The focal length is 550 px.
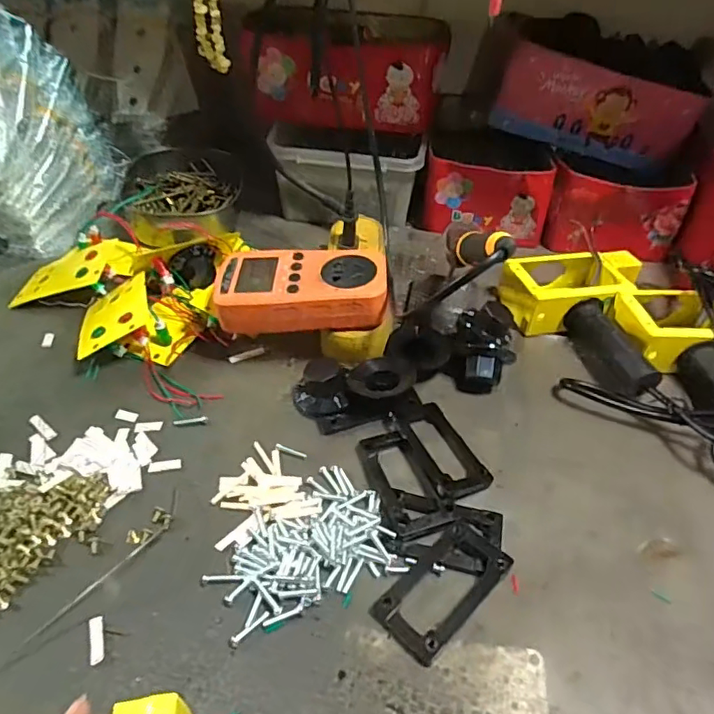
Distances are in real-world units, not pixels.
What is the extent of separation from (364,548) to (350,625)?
4.2 centimetres

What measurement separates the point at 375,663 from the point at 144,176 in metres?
0.557

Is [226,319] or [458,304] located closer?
[226,319]

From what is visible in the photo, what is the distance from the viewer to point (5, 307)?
1.583ft

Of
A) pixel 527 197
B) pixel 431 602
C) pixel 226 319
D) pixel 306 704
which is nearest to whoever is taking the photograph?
pixel 306 704

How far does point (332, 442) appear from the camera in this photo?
0.386 m

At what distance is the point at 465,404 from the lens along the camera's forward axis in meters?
0.415

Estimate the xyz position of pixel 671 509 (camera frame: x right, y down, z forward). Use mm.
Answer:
(203, 98, 355)

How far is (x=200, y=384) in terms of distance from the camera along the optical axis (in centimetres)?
42.9

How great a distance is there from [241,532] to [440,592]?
0.122 m

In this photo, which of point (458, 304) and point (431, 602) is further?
point (458, 304)

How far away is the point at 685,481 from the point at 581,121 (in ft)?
1.248

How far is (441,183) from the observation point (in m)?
0.562

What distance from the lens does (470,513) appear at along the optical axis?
34.3 cm

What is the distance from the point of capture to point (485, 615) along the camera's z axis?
30.3 centimetres

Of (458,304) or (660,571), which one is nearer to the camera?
(660,571)

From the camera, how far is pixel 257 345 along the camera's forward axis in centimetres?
45.2

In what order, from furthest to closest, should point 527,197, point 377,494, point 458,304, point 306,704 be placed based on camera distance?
point 527,197 > point 458,304 > point 377,494 > point 306,704

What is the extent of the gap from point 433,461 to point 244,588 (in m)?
0.141

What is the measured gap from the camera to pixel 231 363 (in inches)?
17.53

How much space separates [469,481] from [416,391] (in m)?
0.083

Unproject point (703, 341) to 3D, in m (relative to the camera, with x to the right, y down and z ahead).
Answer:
(0.272, -0.012, 0.426)

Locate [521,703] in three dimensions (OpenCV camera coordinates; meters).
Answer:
(0.080, 0.168, 0.271)
